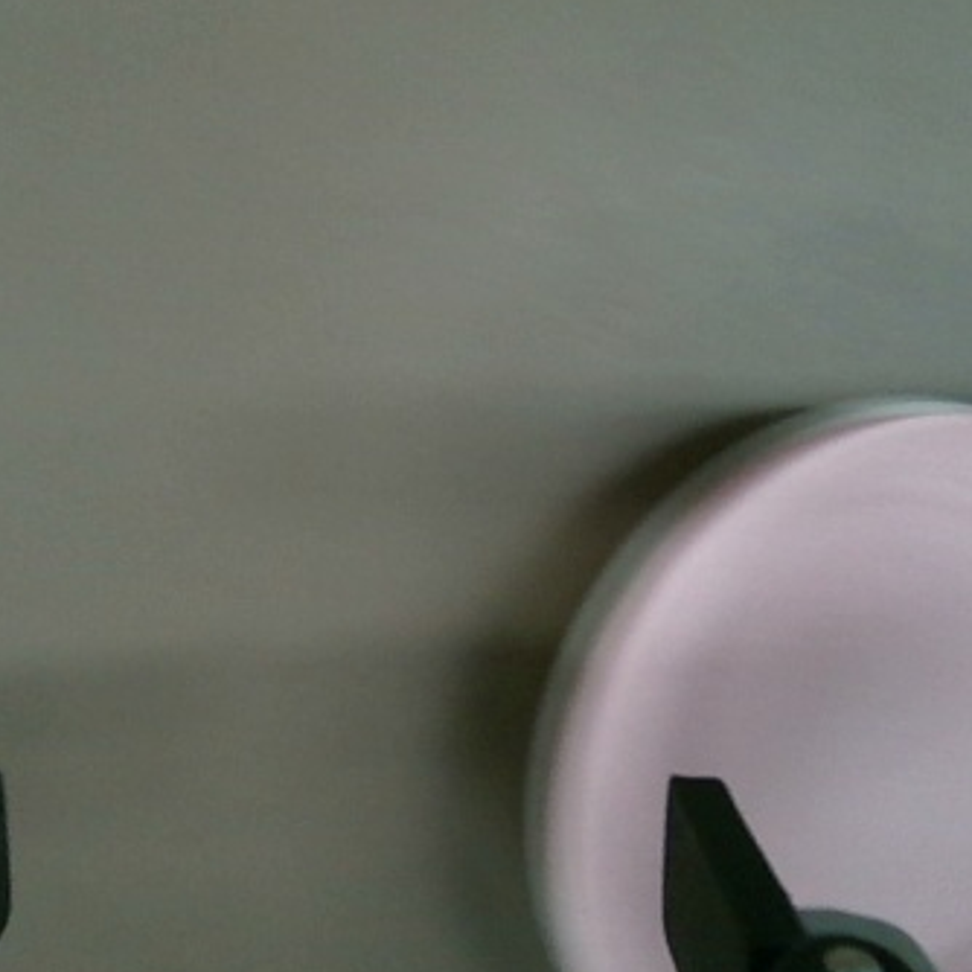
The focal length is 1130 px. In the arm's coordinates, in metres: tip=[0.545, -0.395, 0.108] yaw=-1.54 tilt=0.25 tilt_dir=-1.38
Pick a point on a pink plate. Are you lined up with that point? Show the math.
Pink plate: pixel (941, 644)
Where the gripper would land: (246, 645)
Offset right in the picture: about 0.188 m
Offset up in the picture: about -0.011 m
Picture right, in the arm's axes = (cos(yaw), sin(yaw)) = (cos(-1.54), sin(-1.54)) = (0.031, -1.000)
Picture up, in the arm's axes = (-sin(yaw), cos(yaw)) = (1.000, 0.031)
Move = offset right * picture right + offset up * picture up = 0.188 * (0.031, -1.000) + (-0.011) * (1.000, 0.031) = (-0.005, -0.188) m
Goal = tip + move = (0.545, -0.395) + (-0.005, -0.188) = (0.540, -0.583) m
Distance to move = sqrt((-0.005)^2 + (-0.188)^2) = 0.188 m
Lined up (within 0.02 m)? 0.188 >= 0.02, so no
